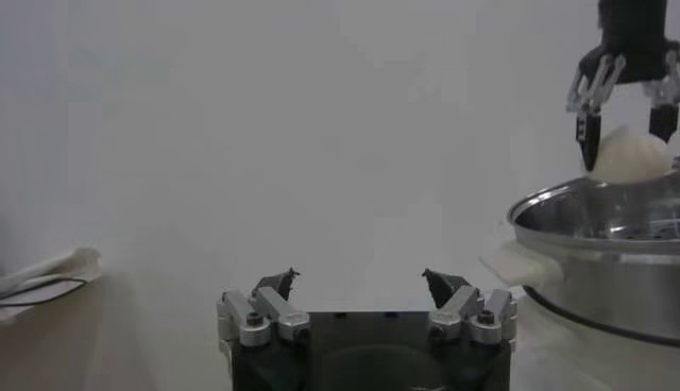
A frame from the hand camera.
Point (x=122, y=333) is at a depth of 25.8 in.
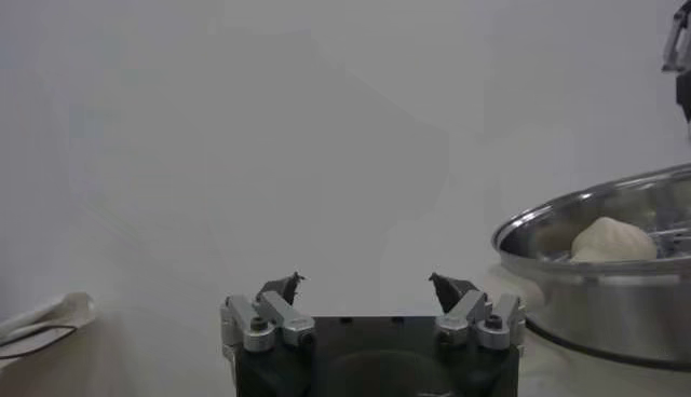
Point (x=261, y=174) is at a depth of 24.7 in.
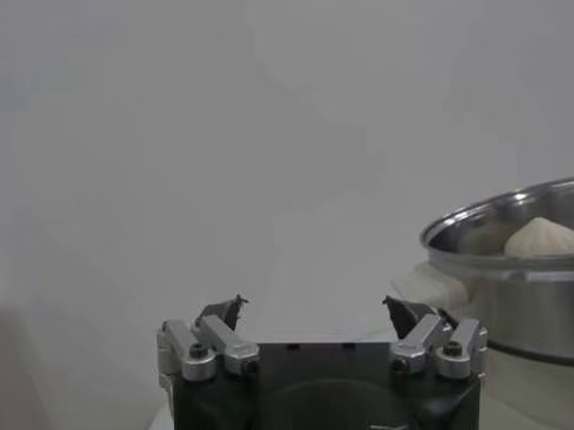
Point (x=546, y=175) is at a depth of 26.4 in.
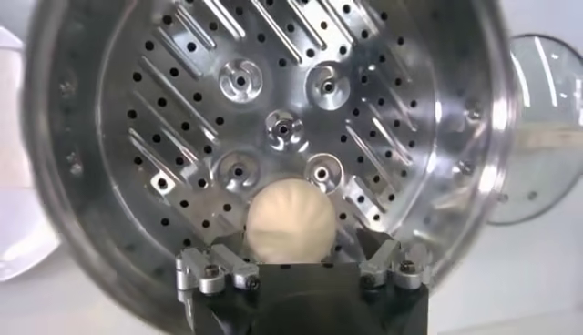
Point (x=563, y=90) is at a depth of 18.5 in.
